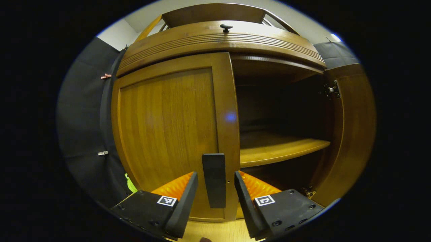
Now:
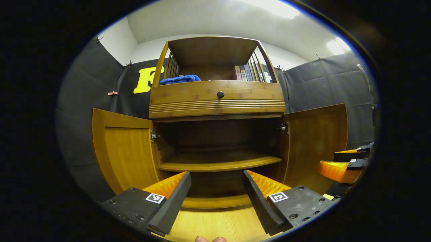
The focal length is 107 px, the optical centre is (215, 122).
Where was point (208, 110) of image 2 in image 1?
[208, 45]
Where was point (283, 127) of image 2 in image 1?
[331, 89]
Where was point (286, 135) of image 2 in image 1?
[336, 100]
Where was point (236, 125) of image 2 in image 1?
[252, 99]
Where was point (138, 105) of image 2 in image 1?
hidden
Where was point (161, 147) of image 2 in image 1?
hidden
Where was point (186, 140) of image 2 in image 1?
hidden
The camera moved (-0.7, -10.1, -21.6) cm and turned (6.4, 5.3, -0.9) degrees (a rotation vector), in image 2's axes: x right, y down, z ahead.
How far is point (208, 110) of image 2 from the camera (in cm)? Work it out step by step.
Same point in image 1: (208, 45)
Lens distortion: too large to triangulate
Depth ≈ 38.6 cm
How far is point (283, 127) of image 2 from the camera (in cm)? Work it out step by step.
Same point in image 1: (331, 89)
Lens distortion: too large to triangulate
Depth ≈ 38.2 cm
